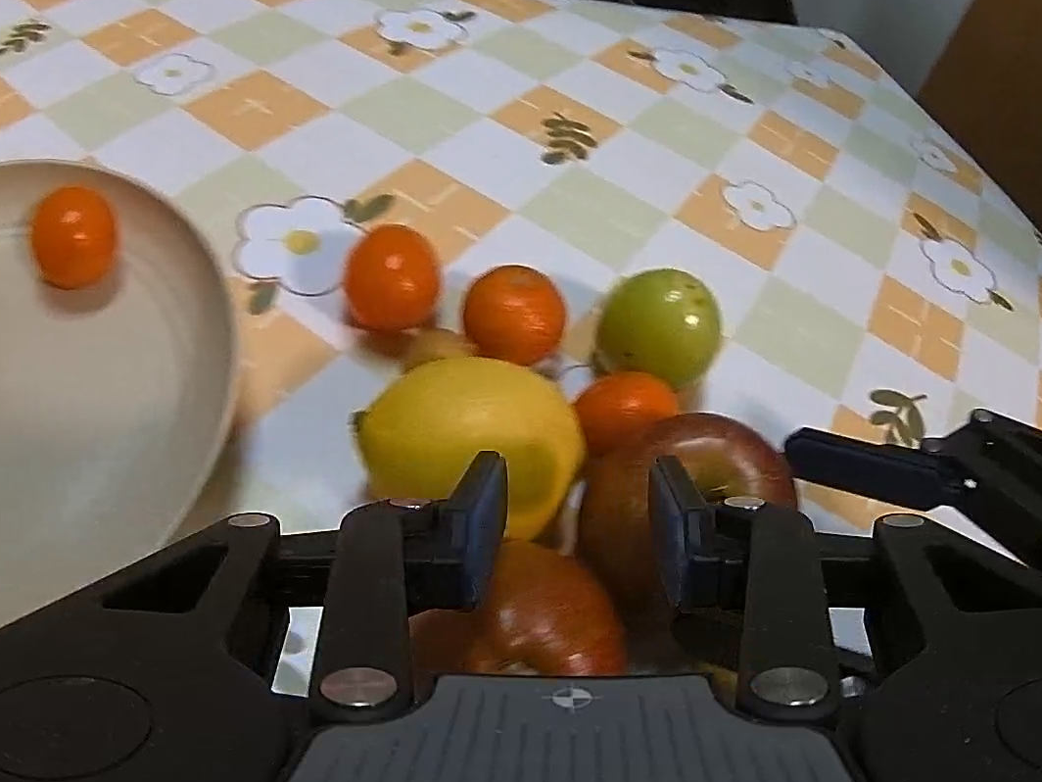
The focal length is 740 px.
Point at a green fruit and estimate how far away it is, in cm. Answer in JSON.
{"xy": [662, 327], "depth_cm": 25.2}
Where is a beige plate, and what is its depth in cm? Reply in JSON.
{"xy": [58, 424], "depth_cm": 19.3}
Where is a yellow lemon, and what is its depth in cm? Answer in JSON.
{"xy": [454, 407], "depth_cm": 19.1}
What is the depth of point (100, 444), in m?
0.195
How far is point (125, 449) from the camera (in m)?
0.196
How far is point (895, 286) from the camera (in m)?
0.372
